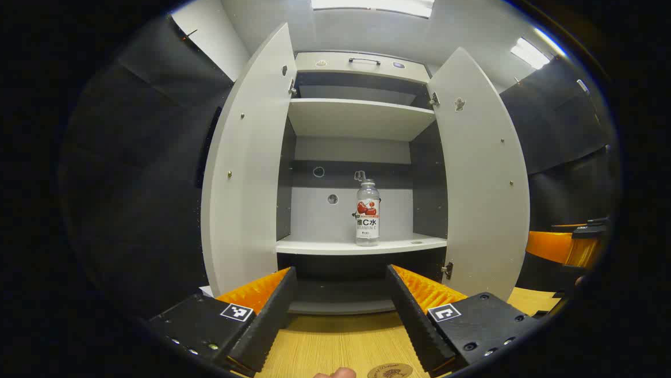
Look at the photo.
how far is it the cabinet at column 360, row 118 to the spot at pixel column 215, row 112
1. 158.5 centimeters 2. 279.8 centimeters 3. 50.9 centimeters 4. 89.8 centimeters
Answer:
4. 89.8 centimeters
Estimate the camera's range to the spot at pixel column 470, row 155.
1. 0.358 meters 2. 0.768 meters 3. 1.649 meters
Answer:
1. 0.358 meters
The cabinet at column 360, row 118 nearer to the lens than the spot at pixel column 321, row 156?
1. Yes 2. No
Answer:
1. Yes
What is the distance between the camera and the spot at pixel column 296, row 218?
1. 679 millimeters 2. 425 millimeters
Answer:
1. 679 millimeters
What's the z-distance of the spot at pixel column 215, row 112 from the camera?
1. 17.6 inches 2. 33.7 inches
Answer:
2. 33.7 inches
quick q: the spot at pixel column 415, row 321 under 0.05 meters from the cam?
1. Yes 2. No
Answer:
2. No
